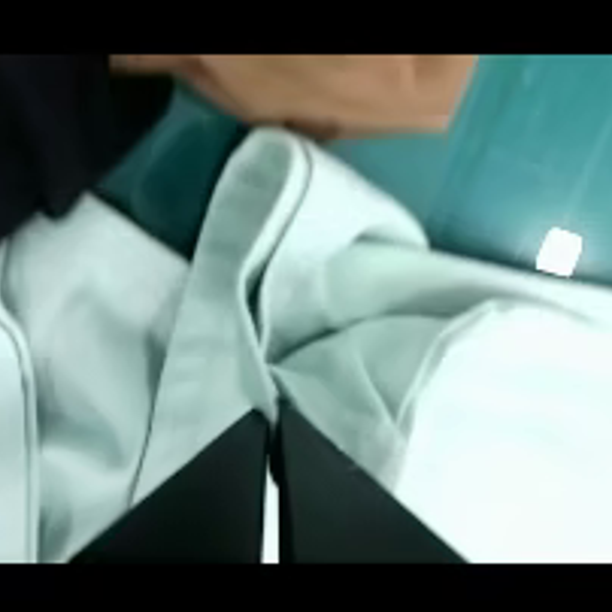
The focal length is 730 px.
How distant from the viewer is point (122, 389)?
202 millimetres

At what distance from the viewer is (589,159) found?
0.256m

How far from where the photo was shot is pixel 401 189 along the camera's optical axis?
0.757ft

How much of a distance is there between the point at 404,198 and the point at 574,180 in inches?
2.60

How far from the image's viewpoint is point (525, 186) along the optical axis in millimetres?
249

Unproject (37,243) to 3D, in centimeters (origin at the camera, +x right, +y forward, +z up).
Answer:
(-7.2, 19.3, 1.7)

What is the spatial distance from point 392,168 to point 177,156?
6.7 centimetres

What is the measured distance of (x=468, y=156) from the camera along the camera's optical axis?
0.780 ft

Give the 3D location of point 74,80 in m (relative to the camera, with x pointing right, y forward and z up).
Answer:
(-0.058, 0.181, 0.057)

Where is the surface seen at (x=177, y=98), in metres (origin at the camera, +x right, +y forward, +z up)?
(-0.035, 0.199, 0.057)

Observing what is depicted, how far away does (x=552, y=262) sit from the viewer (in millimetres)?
259

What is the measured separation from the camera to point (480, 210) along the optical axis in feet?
0.800

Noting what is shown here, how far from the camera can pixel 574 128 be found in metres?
0.252

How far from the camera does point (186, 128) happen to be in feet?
0.662

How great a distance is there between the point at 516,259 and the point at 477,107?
0.054m

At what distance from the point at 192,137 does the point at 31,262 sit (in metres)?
0.056

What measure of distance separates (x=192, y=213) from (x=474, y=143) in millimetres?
95
